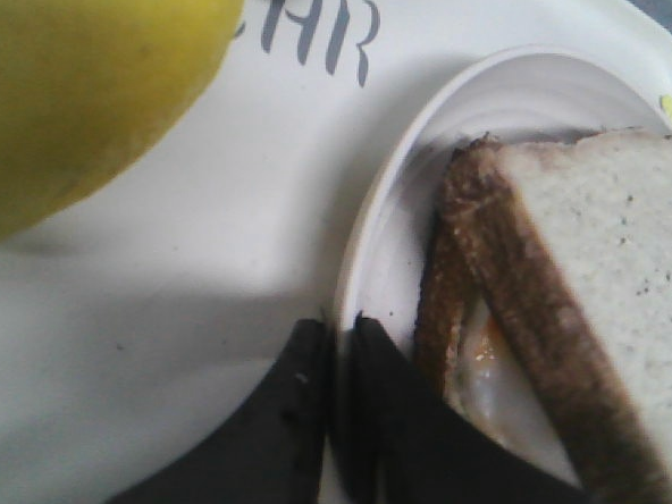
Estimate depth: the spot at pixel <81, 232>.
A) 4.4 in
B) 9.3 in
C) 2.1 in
A
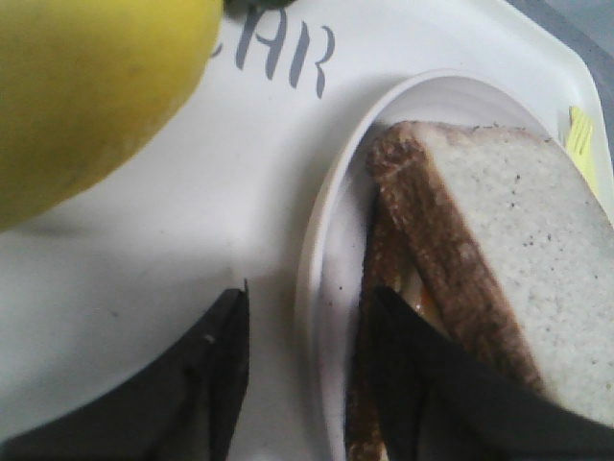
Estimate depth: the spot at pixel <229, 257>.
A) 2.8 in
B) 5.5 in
B
